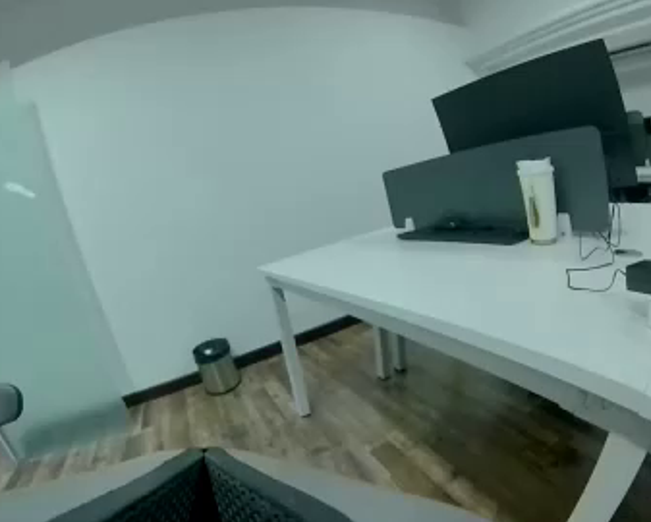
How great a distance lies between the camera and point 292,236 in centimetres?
199.7

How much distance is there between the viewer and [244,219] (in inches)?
71.96

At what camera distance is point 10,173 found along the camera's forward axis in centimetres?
92.3

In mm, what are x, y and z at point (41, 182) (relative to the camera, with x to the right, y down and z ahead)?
(-1380, -477, 1019)

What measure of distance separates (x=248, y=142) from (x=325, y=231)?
2.593 feet

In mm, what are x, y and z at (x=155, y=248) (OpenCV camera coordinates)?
(-1001, -102, 1559)

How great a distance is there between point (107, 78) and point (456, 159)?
76.73 inches

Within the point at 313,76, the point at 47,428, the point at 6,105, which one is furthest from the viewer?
the point at 313,76

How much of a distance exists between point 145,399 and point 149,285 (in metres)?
0.795

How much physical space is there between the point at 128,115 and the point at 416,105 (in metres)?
2.250

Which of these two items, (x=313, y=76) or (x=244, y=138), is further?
(x=313, y=76)

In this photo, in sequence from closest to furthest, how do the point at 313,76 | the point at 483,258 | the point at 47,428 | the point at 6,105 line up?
the point at 483,258 < the point at 6,105 < the point at 47,428 < the point at 313,76

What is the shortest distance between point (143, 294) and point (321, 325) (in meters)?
1.276

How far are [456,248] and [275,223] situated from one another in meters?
1.292

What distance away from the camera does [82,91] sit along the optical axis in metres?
1.307

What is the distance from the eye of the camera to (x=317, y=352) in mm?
1951

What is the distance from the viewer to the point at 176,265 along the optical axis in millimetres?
1625

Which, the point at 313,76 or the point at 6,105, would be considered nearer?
the point at 6,105

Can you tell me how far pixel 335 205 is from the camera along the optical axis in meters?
2.146

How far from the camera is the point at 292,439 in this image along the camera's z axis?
116.8 cm

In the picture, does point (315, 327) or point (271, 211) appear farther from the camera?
point (315, 327)

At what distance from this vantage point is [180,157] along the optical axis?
63.83 inches

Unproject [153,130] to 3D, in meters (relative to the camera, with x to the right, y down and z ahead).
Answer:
(-0.983, -0.850, 1.536)
